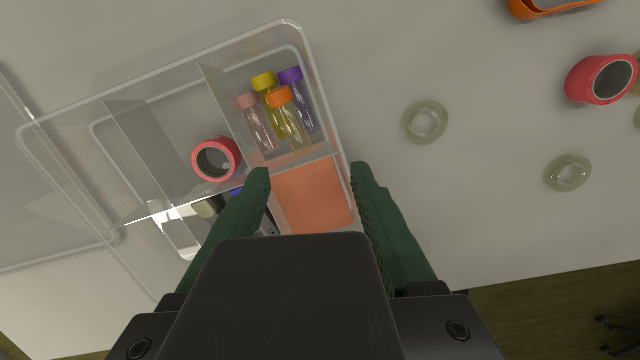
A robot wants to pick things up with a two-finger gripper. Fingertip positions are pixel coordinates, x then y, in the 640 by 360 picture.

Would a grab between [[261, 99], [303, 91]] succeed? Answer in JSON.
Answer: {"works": true}

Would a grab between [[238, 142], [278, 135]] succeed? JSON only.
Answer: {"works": false, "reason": "misses"}

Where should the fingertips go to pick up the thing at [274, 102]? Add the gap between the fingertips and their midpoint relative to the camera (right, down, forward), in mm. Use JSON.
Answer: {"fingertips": [[273, 76], [290, 112]], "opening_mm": 35, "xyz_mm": [-36, -81, 239]}

